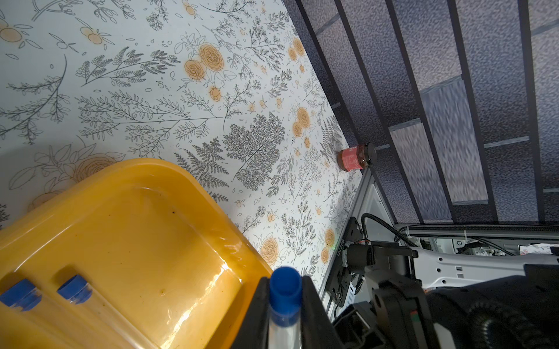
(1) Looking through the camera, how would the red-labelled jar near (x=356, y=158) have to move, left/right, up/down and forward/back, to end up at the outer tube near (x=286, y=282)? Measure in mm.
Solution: 178 mm left / 77 mm down / 398 mm back.
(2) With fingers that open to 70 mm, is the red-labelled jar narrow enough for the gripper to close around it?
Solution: Yes.
